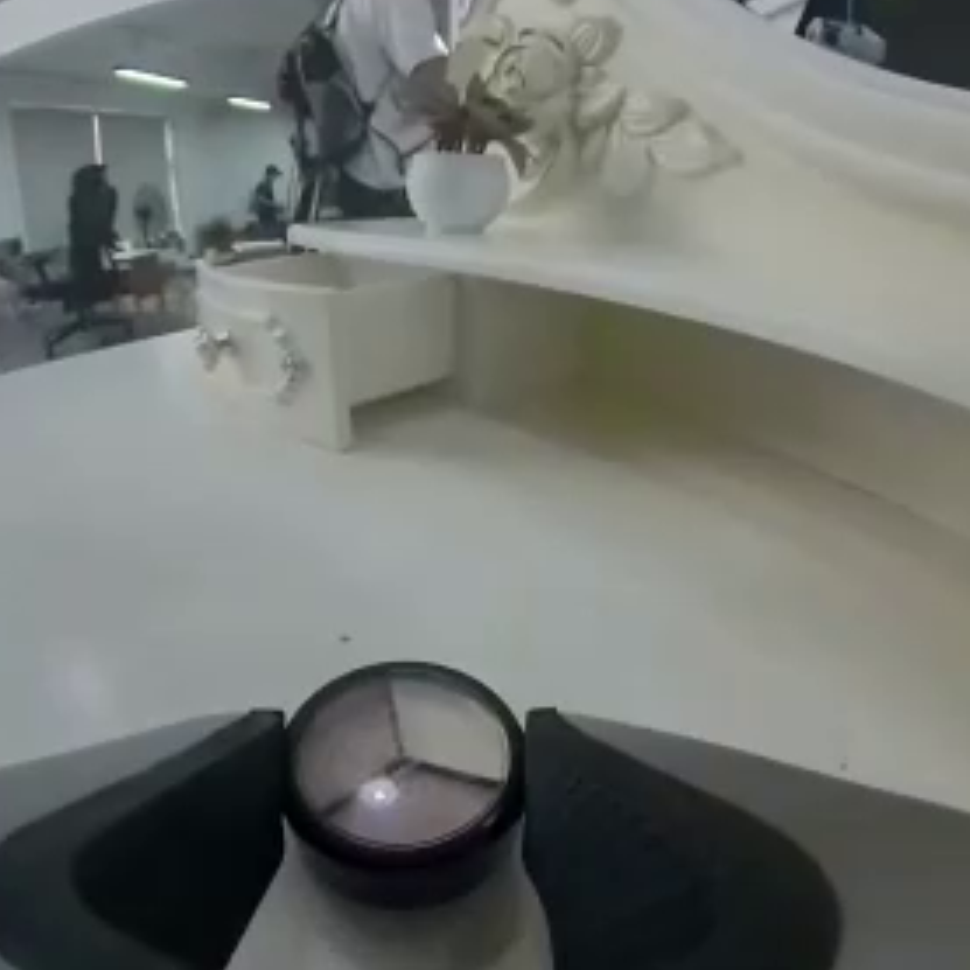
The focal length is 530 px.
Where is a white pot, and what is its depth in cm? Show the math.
Location: (460, 187)
Opposite edges: (407, 194), (506, 194)
Size in pixels = 506 - 407 = 99 px
True size ≈ 5.6 cm
Distance = focal length × true size / size in pixels = 530 × 5.6 / 99 = 30.0 cm
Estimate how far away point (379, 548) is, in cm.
18.7
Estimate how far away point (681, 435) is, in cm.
25.9
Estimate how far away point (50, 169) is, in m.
3.37
